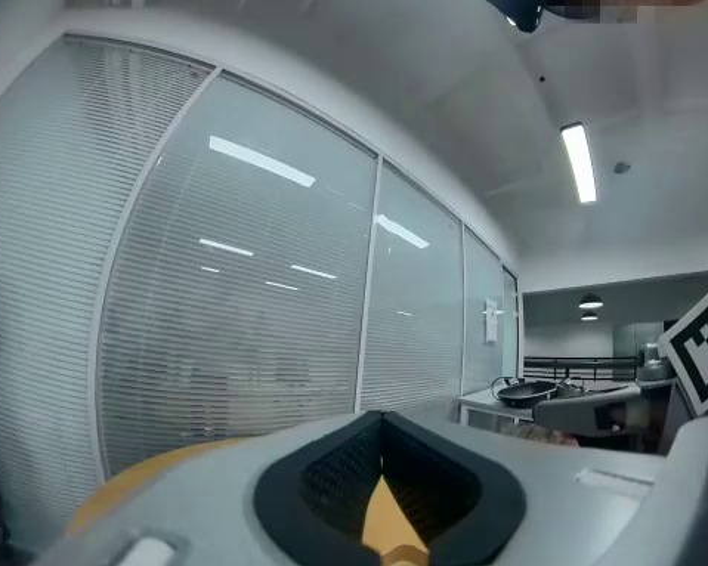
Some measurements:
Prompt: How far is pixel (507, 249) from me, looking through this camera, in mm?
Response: 2941 millimeters

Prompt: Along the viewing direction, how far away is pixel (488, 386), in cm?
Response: 195.4 centimeters

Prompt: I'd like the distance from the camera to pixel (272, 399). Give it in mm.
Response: 822 millimeters

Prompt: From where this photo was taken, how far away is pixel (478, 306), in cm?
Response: 198.1 centimeters

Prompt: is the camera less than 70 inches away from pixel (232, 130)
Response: yes

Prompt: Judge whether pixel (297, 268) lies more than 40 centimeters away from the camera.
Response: yes

